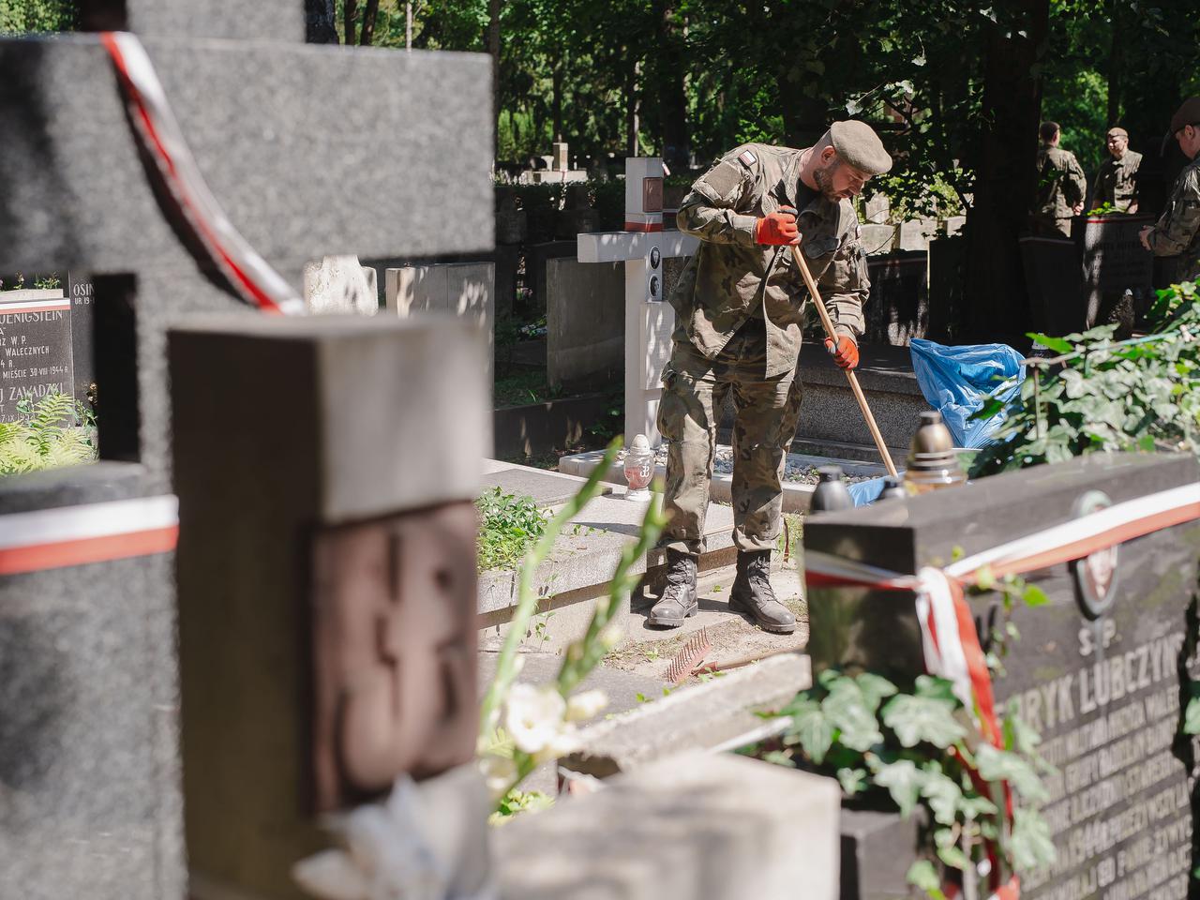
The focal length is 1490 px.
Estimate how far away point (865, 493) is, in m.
6.82
